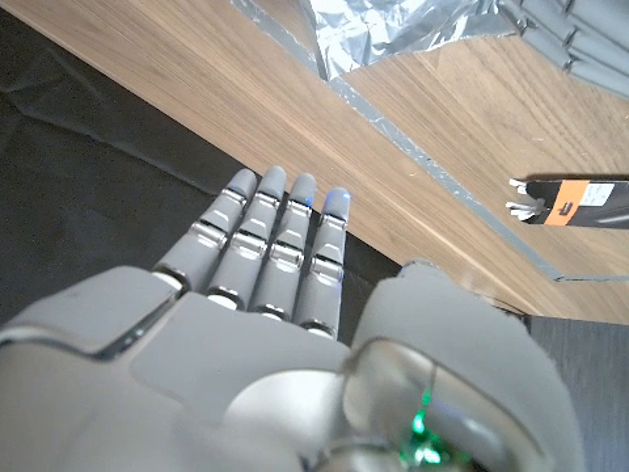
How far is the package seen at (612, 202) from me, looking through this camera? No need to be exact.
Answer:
322 mm
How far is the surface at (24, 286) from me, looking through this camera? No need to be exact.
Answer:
347 mm
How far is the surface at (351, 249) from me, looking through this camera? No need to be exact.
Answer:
630 mm
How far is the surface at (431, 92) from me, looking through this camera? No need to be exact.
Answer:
288 mm
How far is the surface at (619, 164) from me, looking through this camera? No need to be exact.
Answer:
298 mm
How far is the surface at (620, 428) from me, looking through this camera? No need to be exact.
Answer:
1521 mm
